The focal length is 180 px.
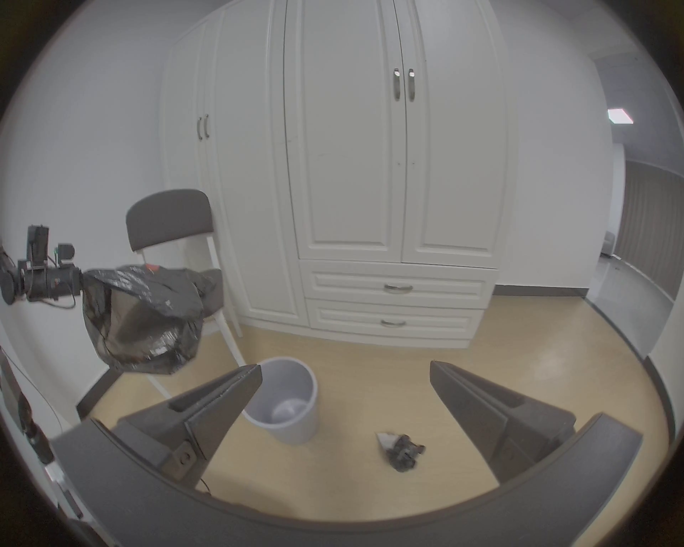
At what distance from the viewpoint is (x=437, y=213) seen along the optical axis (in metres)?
0.560

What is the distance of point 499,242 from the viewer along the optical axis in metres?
0.544

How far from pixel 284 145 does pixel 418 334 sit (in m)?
0.940

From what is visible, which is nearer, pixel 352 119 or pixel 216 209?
pixel 352 119

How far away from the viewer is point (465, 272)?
0.617 metres

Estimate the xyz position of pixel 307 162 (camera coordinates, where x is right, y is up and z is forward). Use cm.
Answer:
(-11.6, 37.9, 56.3)

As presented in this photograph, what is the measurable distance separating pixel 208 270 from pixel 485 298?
1.183m

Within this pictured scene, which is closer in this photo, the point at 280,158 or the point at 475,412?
the point at 475,412

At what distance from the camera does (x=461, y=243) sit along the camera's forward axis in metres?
0.581

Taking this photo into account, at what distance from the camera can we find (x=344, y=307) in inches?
31.55

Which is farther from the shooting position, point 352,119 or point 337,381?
point 337,381

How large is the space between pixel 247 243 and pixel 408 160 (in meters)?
0.706

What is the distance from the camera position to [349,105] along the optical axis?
1.494ft

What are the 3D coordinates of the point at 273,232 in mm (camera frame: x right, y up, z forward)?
(-278, 169, 705)

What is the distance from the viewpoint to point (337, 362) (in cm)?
79.8

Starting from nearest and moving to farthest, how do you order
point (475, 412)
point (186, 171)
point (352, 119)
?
point (475, 412) → point (352, 119) → point (186, 171)

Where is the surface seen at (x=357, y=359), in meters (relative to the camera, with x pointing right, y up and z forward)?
(0.070, -0.393, 0.812)

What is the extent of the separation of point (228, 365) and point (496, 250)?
1254 mm

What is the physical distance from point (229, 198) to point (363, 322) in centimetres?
79.7

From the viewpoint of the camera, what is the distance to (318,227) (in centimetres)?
66.3

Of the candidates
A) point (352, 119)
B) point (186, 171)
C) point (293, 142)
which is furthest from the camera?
point (186, 171)

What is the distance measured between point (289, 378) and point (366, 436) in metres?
0.330

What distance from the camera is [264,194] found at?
0.640 meters
